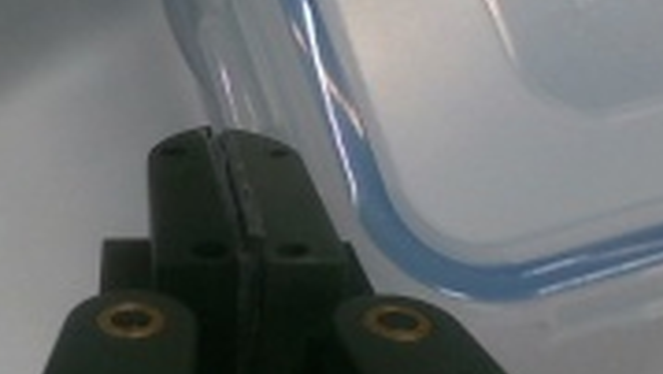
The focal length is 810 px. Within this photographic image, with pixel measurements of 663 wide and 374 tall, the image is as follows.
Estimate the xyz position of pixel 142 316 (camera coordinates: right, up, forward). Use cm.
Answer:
(-1.9, -1.3, 7.7)

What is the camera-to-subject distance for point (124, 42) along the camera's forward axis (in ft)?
0.545

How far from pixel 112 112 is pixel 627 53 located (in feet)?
0.309

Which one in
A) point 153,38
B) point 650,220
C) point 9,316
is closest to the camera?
point 650,220

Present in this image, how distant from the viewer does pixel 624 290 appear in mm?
107

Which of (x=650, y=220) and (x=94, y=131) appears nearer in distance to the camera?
(x=650, y=220)

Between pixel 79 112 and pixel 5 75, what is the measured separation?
0.056 feet

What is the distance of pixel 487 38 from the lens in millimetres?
108

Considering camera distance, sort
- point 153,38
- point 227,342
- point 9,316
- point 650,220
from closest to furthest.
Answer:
point 227,342 → point 650,220 → point 9,316 → point 153,38

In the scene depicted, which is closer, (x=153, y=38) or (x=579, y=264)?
(x=579, y=264)

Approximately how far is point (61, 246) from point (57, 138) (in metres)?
0.022

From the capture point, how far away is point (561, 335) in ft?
0.568

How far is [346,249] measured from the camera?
0.289 ft

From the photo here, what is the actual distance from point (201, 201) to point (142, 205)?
0.216 feet

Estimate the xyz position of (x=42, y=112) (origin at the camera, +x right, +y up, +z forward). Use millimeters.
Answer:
(-58, 15, 156)

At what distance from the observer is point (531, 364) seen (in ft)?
0.555

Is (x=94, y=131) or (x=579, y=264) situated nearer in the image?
(x=579, y=264)

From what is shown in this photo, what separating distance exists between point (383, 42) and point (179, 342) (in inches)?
1.95

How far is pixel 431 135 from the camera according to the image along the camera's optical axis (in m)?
0.103

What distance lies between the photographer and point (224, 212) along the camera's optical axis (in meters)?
0.092

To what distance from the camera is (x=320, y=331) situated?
0.085m

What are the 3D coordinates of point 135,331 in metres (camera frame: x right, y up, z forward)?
(-0.019, -0.014, 0.074)
